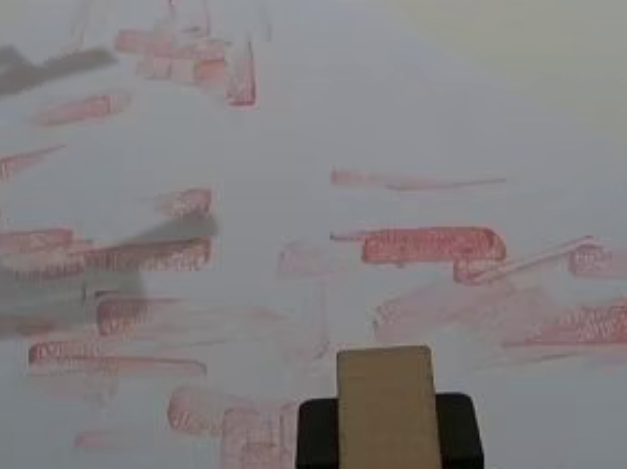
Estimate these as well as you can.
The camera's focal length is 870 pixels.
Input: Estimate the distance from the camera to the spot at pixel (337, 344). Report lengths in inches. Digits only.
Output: 9.4
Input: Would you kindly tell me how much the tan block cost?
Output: Sorry, the photo can't show its price.
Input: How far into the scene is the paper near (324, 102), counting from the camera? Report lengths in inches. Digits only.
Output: 11.7
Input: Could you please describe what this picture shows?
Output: A tan block with black parts on either side of it is at the bottom of the view, in front of a white surface covered in smeared red marks, with grey shadows on the left.
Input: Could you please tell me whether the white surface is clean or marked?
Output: Marked with reddish smears
